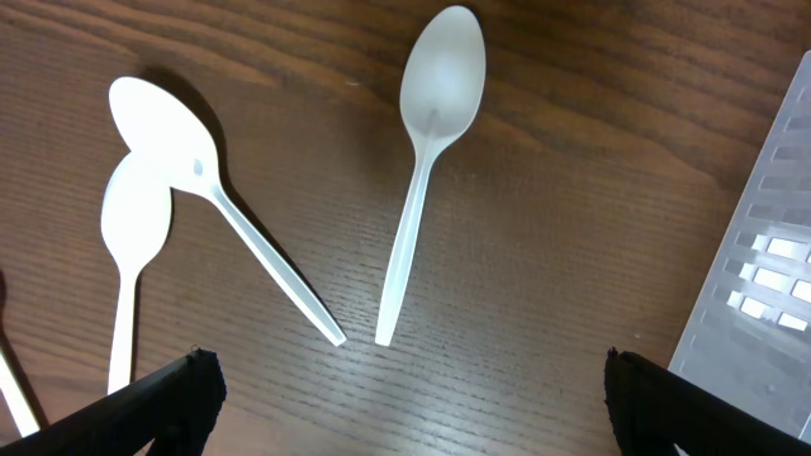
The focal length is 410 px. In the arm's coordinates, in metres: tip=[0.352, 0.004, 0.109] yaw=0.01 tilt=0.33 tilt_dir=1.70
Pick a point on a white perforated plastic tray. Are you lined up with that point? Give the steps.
White perforated plastic tray: pixel (741, 355)
Where the gripper would land: (416, 265)
Offset right in the image ≈ 0.142 m
Offset up in the image ≈ -0.028 m
Image right, in the arm's axes = (cos(yaw), sin(yaw)) = (cos(0.01), sin(0.01)) = (1.000, 0.010)
Image up, in the arm's axes = (-sin(yaw), cos(yaw)) = (-0.010, 1.000)
Move = offset right · image right + offset up · image up = 0.142 · (1.000, 0.010) + (-0.028) · (-0.010, 1.000) = (0.142, -0.027) m
Target = tip + move = (0.352, 0.004) + (0.142, -0.027) = (0.494, -0.023) m
Distance to move = √(0.142² + (-0.027)²) = 0.145 m
Lined up (within 0.02 m)? 0.145 ≥ 0.02, so no
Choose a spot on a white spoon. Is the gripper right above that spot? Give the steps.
White spoon: pixel (136, 207)
Where the gripper would land: (416, 265)
Offset right in the image ≈ -0.148 m
Offset up in the image ≈ 0.028 m
Image right, in the arm's axes = (cos(yaw), sin(yaw)) = (cos(0.01), sin(0.01)) = (1.000, 0.010)
Image up, in the arm's axes = (-sin(yaw), cos(yaw)) = (-0.010, 1.000)
Move = offset right · image right + offset up · image up = -0.148 · (1.000, 0.010) + 0.028 · (-0.010, 1.000) = (-0.148, 0.027) m
Target = tip + move = (0.352, 0.004) + (-0.148, 0.027) = (0.204, 0.031) m
Distance to move = √((-0.148)² + 0.027²) = 0.150 m
Lined up (within 0.02 m)? 0.150 ≥ 0.02, so no
